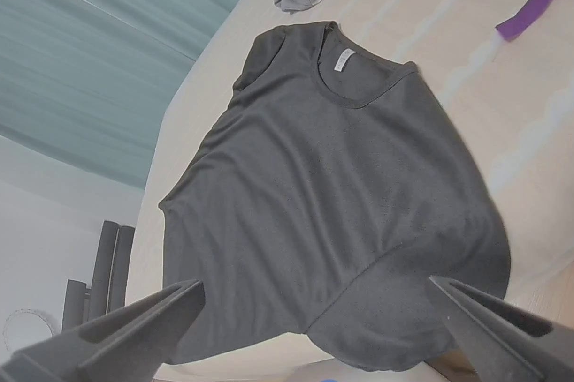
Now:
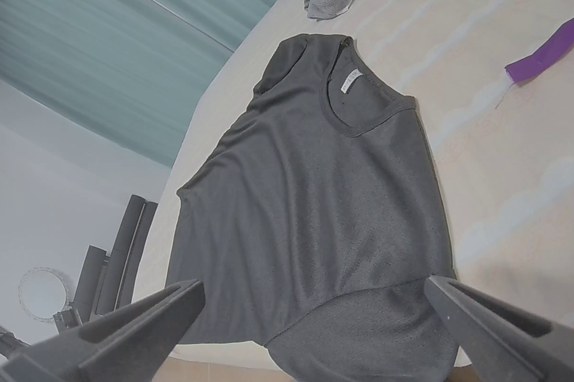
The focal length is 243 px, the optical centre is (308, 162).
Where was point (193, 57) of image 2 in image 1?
[154, 70]
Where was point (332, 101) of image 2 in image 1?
[327, 81]
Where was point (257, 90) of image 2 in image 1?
[238, 86]
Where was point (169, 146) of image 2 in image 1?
[137, 165]
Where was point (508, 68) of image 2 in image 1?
[497, 27]
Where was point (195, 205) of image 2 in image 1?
[183, 213]
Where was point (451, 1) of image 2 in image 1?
out of view
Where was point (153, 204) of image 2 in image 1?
[129, 228]
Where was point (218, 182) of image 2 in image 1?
[208, 183]
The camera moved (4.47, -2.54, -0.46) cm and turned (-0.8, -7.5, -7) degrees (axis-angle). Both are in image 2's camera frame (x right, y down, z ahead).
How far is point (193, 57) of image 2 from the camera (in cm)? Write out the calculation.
Same point in image 1: (154, 70)
Lens distortion: too large to triangulate
Depth by eye ≈ 167.9 cm
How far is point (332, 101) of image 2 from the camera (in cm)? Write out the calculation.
Same point in image 1: (327, 81)
Lens distortion: small
Corrected for the turn = (327, 81) rotated by (0.8, 7.5, 7) degrees = (370, 80)
Shift in x = 370 - 332 = 38 px
Pixels from centre = 370 - 308 = 62 px
Depth = (focal length × move right - pixels from centre × move ahead) / shift = (243 × 4.47 - 62 × (-0.46)) / 38 = (1086.21 - (-28.52)) / 38 = 1114.73 / 38 = 29.3 cm
